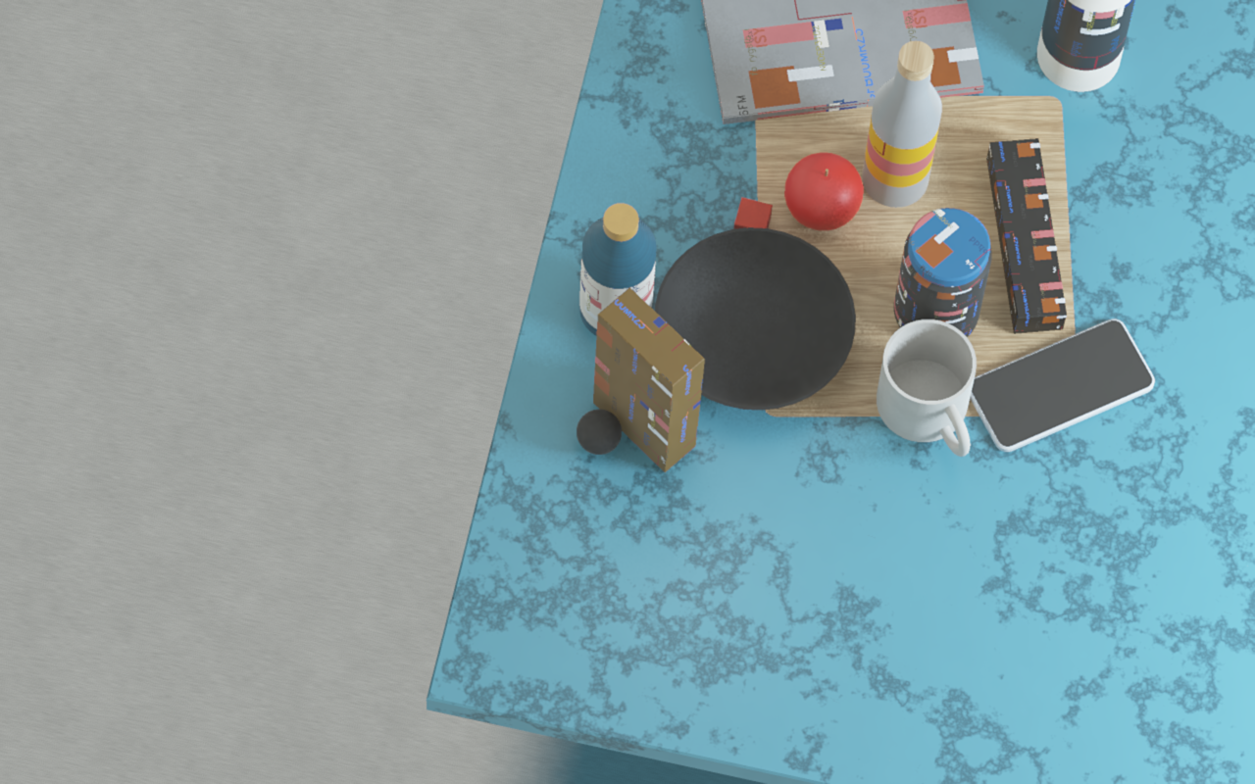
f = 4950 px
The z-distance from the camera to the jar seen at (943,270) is 4.25 m.
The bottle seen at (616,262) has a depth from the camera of 4.24 m.
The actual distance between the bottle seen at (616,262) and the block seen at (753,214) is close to 0.20 m.
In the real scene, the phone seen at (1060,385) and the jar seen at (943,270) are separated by 0.18 m, point to point.
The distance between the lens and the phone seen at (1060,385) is 4.35 m.
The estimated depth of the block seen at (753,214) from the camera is 4.39 m.
